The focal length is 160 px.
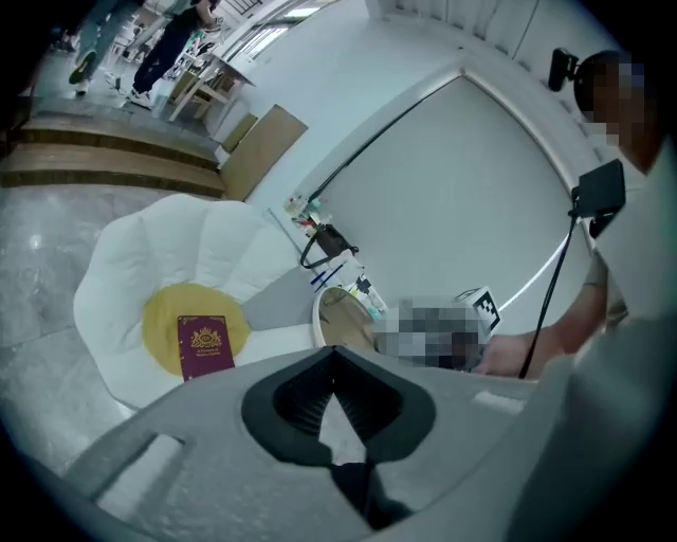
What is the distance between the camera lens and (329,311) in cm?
120.6

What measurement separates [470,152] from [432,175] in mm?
412

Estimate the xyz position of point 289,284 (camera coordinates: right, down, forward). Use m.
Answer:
(-0.224, 0.073, 0.718)

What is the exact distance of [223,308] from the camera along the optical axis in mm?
570

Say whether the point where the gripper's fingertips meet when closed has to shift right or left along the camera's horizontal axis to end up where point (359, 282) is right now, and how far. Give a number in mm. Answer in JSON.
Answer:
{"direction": "right", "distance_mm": 175}

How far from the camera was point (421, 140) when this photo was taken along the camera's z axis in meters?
1.018

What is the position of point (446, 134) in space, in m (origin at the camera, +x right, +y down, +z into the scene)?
(0.901, -1.106, 0.935)

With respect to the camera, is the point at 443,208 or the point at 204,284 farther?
the point at 443,208

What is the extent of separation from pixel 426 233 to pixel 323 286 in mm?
894

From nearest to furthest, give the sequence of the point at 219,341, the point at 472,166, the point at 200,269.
the point at 219,341 → the point at 200,269 → the point at 472,166

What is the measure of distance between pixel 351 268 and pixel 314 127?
3.953ft

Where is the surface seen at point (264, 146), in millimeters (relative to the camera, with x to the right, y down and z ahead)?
(-684, -1148, 1213)

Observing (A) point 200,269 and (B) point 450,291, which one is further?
(B) point 450,291

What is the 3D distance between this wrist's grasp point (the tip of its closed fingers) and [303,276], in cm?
67.3

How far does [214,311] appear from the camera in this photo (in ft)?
1.733

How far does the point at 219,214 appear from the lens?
1.827 feet

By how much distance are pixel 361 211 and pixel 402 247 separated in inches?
17.52

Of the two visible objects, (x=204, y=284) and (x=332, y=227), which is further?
(x=332, y=227)

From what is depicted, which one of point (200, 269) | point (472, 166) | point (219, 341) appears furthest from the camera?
point (472, 166)

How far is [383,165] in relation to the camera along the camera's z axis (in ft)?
3.800

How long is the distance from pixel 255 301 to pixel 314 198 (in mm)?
992

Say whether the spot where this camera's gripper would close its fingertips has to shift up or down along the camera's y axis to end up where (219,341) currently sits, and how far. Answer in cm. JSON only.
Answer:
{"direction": "down", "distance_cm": 18.7}

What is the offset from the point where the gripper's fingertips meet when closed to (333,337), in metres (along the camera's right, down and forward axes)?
(-0.037, 0.425, 0.951)

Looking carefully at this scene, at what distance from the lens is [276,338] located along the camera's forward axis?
0.599 metres

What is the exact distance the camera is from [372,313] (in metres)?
1.217

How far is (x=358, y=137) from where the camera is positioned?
105.9cm

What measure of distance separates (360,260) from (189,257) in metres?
1.128
